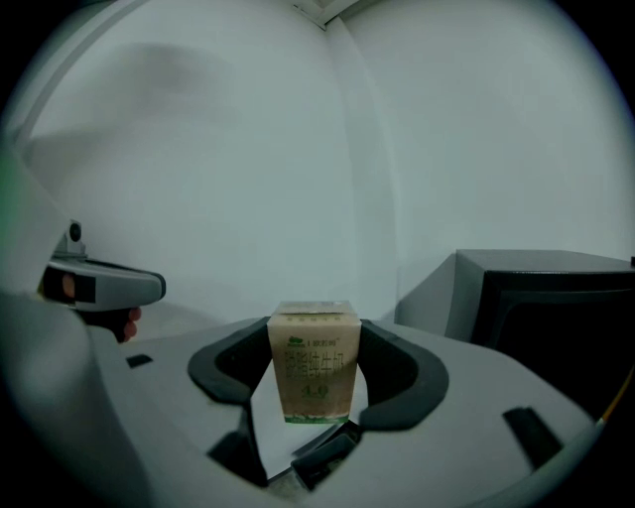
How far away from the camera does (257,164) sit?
0.321m

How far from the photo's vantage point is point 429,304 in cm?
42.0

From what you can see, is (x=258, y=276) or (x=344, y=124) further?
(x=344, y=124)

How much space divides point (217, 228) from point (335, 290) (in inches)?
15.33

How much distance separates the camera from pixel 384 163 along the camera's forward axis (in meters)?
0.439

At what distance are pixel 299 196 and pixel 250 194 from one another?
13.4cm

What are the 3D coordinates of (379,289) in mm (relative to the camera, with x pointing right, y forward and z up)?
(213, 479, -137)

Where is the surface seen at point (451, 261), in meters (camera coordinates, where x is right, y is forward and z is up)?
(0.413, 0.367, -0.038)

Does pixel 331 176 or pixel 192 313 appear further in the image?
pixel 331 176

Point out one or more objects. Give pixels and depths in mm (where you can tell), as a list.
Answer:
- small beige drink carton [314, 372]: 74 mm
- fridge [540, 297]

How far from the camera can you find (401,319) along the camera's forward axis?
49.0 cm

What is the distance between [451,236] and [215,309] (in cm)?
65.0

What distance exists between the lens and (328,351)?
0.075 meters

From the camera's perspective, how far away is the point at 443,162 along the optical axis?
0.344m

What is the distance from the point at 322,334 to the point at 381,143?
59.4 centimetres

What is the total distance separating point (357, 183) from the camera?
1.675ft

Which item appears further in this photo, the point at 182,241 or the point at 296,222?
the point at 296,222

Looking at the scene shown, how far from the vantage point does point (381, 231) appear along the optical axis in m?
0.468
